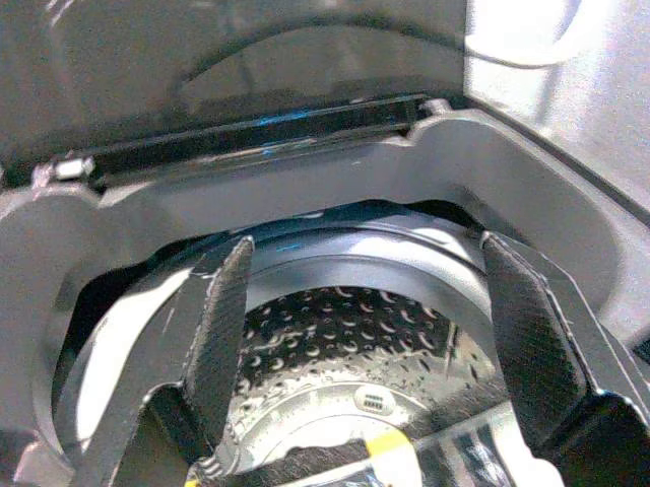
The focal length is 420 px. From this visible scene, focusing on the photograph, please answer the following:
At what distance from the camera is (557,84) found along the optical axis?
63.2 cm

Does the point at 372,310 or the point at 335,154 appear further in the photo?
the point at 372,310

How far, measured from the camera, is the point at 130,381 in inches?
2.61

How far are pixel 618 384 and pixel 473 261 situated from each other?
375mm

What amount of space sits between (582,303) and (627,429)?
0.022 metres

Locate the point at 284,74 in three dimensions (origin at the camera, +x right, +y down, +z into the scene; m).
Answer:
(-0.040, -0.148, 0.373)

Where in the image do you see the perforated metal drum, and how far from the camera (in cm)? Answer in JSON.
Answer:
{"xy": [345, 346], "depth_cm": 66.7}

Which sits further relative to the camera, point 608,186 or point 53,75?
point 53,75

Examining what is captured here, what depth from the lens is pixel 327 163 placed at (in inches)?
15.25

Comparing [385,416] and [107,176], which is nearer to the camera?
[107,176]

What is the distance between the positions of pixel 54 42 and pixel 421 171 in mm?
325

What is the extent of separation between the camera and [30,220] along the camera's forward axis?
310mm

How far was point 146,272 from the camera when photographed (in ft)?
1.373

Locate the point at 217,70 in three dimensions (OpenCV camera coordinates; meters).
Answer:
(-0.096, -0.145, 0.355)

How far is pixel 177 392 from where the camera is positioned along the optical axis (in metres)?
0.065

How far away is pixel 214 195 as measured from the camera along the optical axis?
380 mm

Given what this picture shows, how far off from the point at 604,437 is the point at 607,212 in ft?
0.803

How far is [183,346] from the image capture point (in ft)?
0.228
